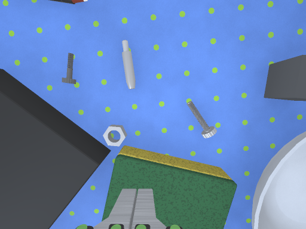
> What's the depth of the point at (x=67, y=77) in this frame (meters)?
0.140 m
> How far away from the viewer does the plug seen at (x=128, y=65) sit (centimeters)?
13.8 cm
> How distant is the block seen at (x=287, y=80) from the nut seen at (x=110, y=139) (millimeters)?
166 mm
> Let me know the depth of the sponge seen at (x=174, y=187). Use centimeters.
12.7 cm
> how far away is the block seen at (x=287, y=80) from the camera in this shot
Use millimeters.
124 mm
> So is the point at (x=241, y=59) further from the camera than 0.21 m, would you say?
no
